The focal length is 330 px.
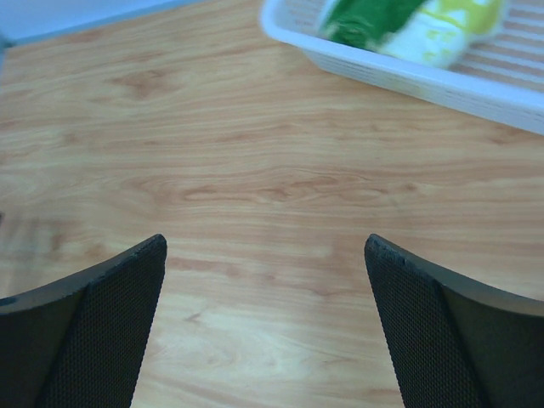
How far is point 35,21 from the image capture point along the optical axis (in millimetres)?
686

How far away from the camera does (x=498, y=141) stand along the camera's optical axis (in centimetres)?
33.1

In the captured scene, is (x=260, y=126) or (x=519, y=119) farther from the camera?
(x=260, y=126)

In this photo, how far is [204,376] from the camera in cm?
37.1

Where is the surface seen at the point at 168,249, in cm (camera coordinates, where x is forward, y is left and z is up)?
(43.5, 13.1, -6.2)

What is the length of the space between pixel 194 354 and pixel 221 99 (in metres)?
0.340

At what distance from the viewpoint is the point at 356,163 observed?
0.377m

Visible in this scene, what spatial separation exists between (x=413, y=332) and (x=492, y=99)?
8.97 inches

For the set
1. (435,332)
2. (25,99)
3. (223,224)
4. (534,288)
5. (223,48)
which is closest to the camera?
(435,332)

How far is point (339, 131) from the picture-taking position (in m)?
0.396

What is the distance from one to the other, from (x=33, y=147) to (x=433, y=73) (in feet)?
2.161

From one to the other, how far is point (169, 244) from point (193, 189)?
3.15 inches

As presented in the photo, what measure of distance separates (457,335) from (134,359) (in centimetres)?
10.4

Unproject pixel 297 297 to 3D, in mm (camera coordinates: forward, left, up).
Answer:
(359, -31, -104)

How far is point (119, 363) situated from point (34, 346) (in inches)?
1.72

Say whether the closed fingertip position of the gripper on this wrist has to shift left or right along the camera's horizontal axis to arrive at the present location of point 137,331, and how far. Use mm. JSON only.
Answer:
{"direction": "left", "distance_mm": 46}

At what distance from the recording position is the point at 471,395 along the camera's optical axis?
0.076 m

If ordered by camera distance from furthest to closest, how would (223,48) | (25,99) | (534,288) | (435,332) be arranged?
(25,99), (223,48), (534,288), (435,332)

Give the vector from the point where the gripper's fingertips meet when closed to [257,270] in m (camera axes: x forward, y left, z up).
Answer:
(0.235, 0.012, -0.059)

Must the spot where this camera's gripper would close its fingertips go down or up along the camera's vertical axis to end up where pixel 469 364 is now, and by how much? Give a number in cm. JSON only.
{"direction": "down", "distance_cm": 1.7}

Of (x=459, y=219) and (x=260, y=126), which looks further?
(x=260, y=126)

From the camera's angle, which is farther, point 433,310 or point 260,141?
point 260,141

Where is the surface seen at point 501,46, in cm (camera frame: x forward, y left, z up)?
(35.2, -25.2, 16.9)

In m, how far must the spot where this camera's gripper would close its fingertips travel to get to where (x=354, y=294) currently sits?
0.224

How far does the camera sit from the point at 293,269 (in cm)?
36.9

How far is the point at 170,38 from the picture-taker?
55.0cm

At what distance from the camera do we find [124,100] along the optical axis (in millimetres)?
548
